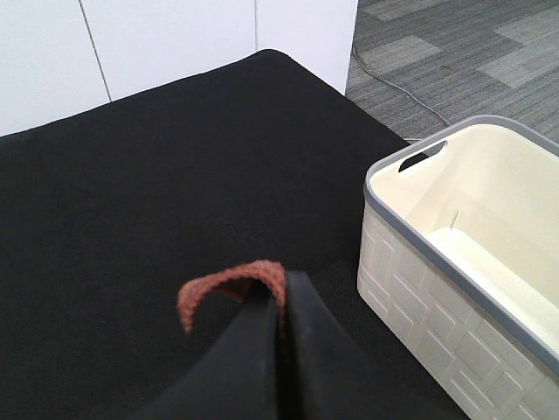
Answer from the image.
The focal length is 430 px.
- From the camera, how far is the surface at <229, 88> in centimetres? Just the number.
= 97.2
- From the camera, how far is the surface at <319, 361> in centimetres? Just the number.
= 7.5
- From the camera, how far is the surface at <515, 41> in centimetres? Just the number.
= 252.1
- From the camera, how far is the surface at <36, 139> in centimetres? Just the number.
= 84.4
